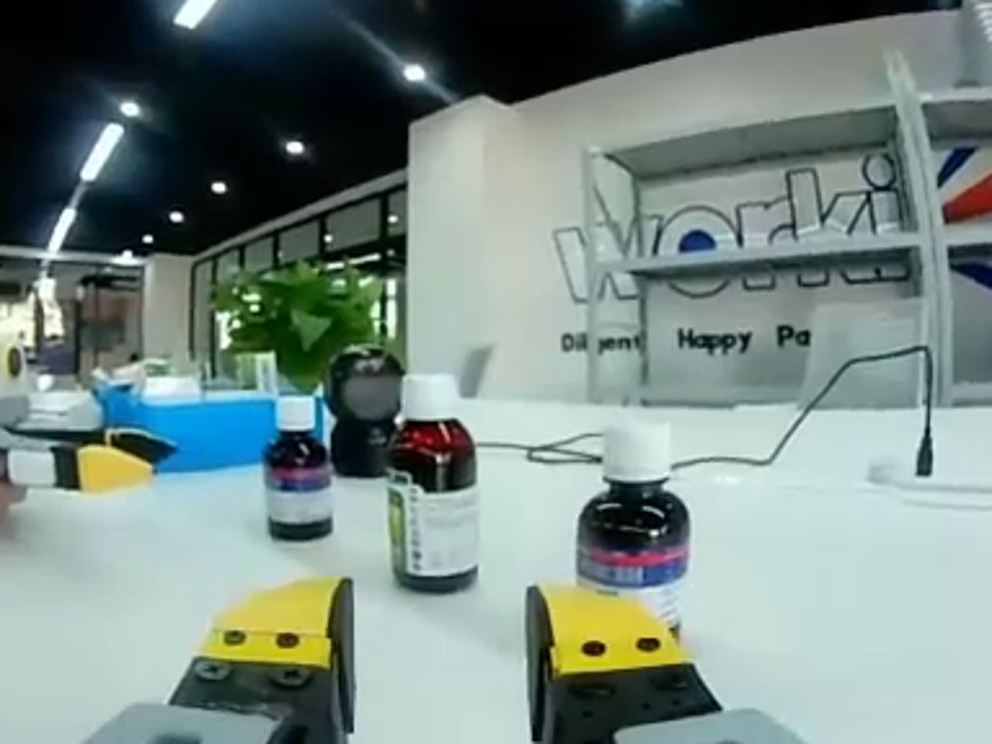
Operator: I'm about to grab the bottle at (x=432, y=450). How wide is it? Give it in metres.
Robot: Just about 0.045 m.
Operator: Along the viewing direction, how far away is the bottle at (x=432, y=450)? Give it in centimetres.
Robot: Somewhere near 27.0 cm.
